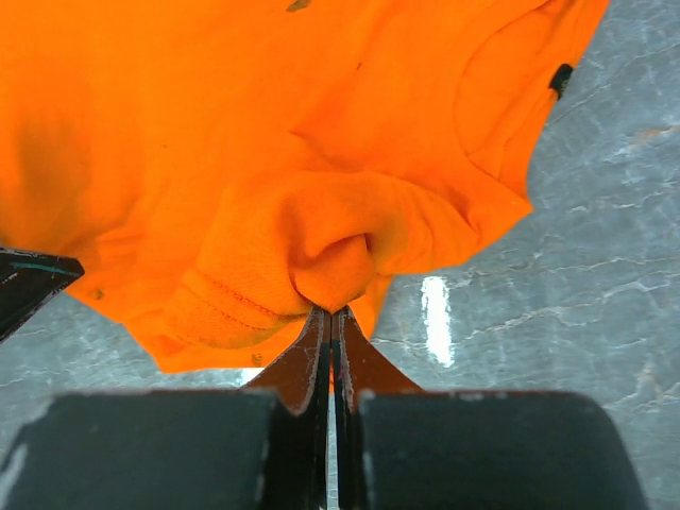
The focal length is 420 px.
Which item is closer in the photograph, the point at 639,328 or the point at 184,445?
the point at 184,445

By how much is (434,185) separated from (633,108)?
14.7 centimetres

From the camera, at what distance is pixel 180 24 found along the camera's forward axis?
0.31m

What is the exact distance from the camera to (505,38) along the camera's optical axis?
28.9 centimetres

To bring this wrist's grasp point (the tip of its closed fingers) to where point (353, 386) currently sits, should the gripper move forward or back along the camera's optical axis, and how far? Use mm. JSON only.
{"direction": "back", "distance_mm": 70}

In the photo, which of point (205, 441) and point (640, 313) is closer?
point (205, 441)

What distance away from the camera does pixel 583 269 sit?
28.8 centimetres

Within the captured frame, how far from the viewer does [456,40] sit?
0.960ft

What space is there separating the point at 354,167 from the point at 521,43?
0.14 metres

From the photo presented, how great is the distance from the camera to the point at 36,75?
32.1 cm

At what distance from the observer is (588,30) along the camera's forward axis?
28.3cm

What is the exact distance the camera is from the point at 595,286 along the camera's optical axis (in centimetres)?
28.7

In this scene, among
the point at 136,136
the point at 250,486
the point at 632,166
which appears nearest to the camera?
the point at 250,486

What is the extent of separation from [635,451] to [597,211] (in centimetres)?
16.8

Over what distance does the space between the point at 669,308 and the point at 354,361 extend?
295mm

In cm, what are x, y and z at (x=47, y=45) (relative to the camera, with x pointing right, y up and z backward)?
(-22.6, 16.4, -32.0)

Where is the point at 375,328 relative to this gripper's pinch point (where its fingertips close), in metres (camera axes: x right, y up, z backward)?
(0.029, -0.032, -0.151)

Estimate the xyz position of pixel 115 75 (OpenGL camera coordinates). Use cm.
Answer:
(-17.1, 13.8, -31.5)

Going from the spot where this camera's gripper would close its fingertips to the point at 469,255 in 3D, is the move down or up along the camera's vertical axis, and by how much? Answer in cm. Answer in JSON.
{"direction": "up", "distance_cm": 2.1}

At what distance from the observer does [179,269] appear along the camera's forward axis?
30.7 centimetres

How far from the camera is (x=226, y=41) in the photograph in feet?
1.01

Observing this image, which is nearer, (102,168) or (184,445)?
(184,445)

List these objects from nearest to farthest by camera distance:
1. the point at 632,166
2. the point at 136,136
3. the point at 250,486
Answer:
the point at 250,486
the point at 632,166
the point at 136,136

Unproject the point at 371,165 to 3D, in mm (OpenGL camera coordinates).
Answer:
(24, 64, -295)

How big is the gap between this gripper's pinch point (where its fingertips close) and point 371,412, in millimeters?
116

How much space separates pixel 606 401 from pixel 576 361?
34mm

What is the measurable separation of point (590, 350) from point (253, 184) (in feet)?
0.87
